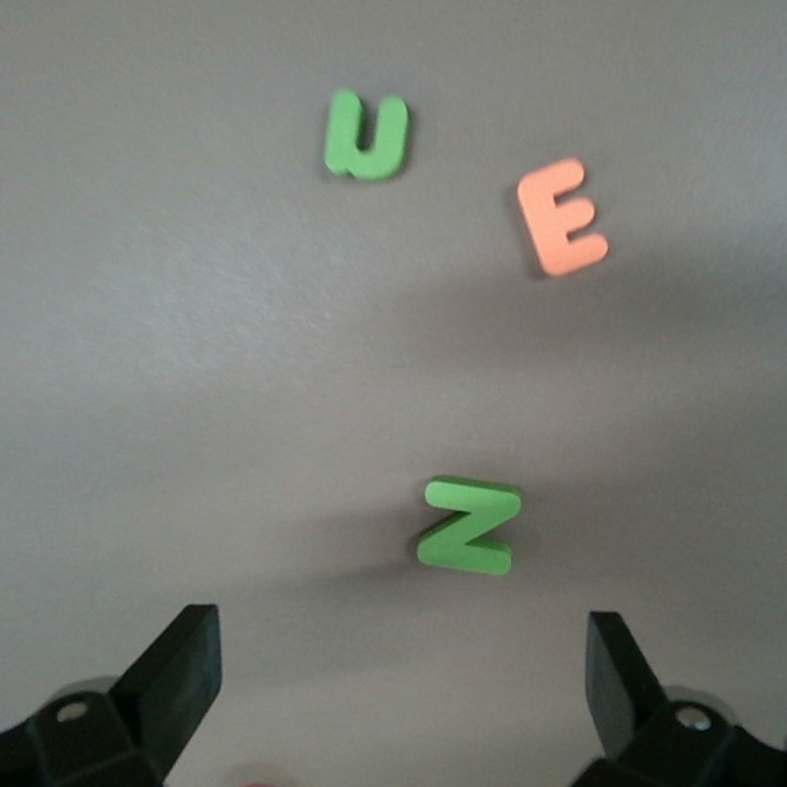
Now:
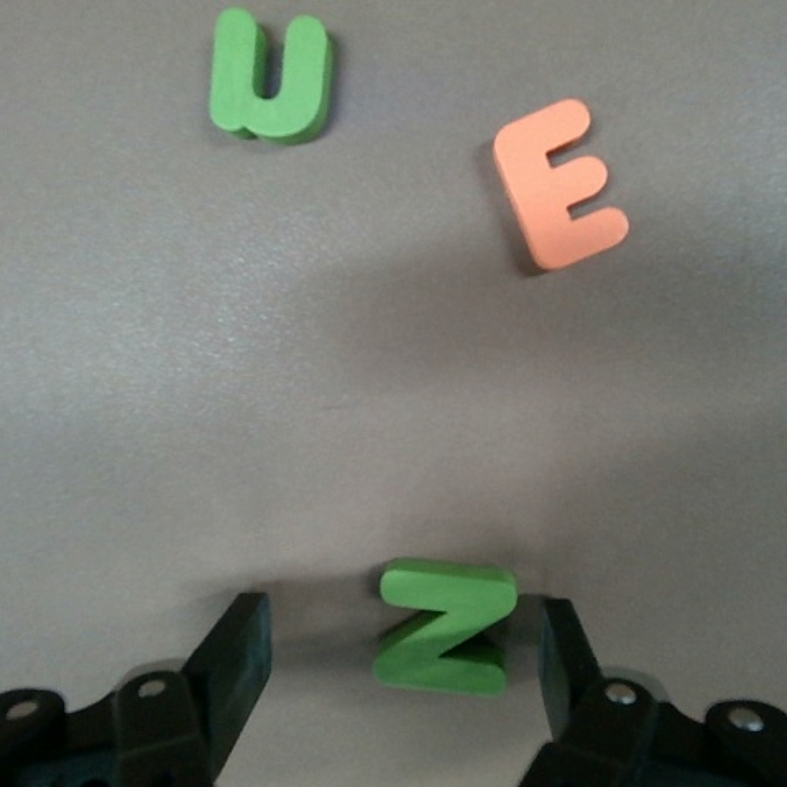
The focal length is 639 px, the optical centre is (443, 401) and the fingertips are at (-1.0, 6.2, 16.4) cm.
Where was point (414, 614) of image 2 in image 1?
[448, 514]
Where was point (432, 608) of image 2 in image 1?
[461, 509]
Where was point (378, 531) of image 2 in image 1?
[424, 454]
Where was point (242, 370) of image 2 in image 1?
[333, 337]
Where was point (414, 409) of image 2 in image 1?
[453, 370]
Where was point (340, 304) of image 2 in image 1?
[405, 294]
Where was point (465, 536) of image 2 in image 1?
[486, 460]
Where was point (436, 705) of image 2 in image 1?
[460, 582]
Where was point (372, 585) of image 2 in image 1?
[418, 491]
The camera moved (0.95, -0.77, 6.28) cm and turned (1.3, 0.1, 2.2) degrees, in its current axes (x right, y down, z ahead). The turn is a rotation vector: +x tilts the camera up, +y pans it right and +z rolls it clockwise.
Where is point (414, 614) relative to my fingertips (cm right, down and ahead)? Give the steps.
Same point in image 1: (448, 514)
Lens distortion: small
Without the rotation = (448, 514) rotated by (-1.3, -0.1, -2.2) degrees = (452, 529)
Parallax in y = 529 − 614 = -85 px
Pixels from centre = 529 − 401 = 128 px
Depth = (focal length × move down − pixels from centre × move ahead) / parallax = (639 × (-0.77) − 128 × 6.28) / (-85) = (-492.03 − 803.84) / (-85) = -1295.87 / (-85) = 15.2 cm
Right of the camera = (x − centre x) × depth / focal length = (414 − 443) × 15.2 / 639 = -0.7 cm
Down from the camera = (y − centre y) × depth / focal length = (614 − 401) × 15.2 / 639 = 5.1 cm
From the fingertips = (right, down, depth) − fingertips = (-0.7, 5.1, 15.2) − (-1.0, 6.2, 16.4) = (0.3, -1.1, -1.2) cm
Would the fingertips close on that exact spot? maybe
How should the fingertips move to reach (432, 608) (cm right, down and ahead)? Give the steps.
Same point in image 1: (461, 509)
Lens distortion: small
Without the rotation = (461, 509) rotated by (-1.3, -0.1, -2.2) degrees = (464, 523)
Parallax in y = 523 − 608 = -85 px
Pixels from centre = 523 − 401 = 122 px
Depth = (focal length × move down − pixels from centre × move ahead) / parallax = (639 × (-0.77) − 122 × 6.28) / (-85) = (-492.03 − 766.16) / (-85) = -1258.19 / (-85) = 14.8 cm
Right of the camera = (x − centre x) × depth / focal length = (432 − 443) × 14.8 / 639 = -0.3 cm
Down from the camera = (y − centre y) × depth / focal length = (608 − 401) × 14.8 / 639 = 4.8 cm
From the fingertips = (right, down, depth) − fingertips = (-0.3, 4.8, 14.8) − (-1.0, 6.2, 16.4) = (0.7, -1.4, -1.6) cm
Would the fingertips close on that exact spot? maybe
